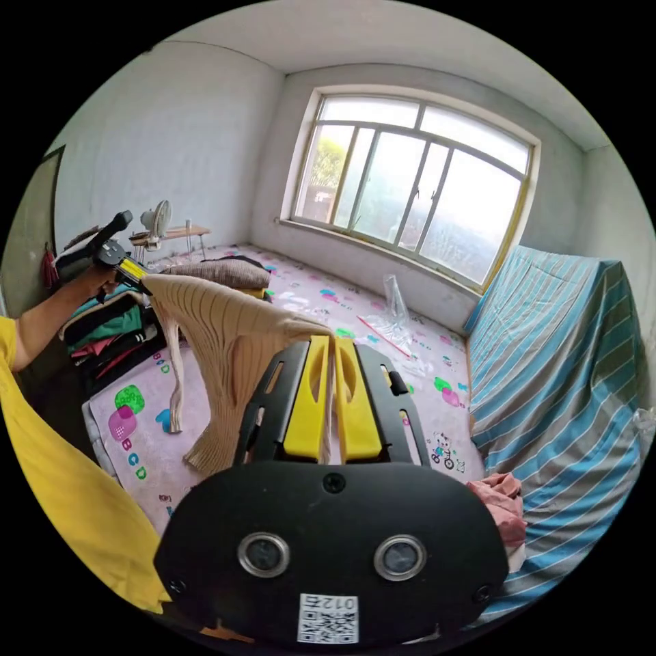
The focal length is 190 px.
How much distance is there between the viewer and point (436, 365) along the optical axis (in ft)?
3.85

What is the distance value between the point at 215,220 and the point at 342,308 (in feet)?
6.13

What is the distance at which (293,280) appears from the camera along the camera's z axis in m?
1.67

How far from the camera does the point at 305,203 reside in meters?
2.04

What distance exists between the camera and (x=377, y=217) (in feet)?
5.83

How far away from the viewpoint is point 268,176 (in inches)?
71.90

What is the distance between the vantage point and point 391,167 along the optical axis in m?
1.45

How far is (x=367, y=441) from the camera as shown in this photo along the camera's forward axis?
6.2 centimetres

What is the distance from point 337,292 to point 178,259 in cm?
168.7

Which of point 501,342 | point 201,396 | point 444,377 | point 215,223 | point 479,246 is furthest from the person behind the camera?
point 215,223

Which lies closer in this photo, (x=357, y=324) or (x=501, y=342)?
(x=501, y=342)

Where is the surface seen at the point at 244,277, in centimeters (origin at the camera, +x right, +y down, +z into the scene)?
(-38.7, -25.8, 81.1)

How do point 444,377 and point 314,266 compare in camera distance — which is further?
point 314,266

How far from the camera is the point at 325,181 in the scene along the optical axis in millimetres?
1809

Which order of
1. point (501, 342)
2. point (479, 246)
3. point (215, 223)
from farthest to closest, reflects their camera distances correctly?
point (215, 223)
point (479, 246)
point (501, 342)

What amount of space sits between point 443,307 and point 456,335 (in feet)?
1.02

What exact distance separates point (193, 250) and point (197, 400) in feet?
6.41

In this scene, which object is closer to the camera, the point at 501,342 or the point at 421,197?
the point at 501,342

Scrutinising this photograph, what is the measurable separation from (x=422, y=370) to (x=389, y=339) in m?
0.30

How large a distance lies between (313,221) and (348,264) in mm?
712

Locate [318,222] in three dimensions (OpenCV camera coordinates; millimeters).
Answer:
(-121, -1293, 2008)

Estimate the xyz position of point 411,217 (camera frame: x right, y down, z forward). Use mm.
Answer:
(826, -1163, 1612)

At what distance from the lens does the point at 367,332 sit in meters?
1.27
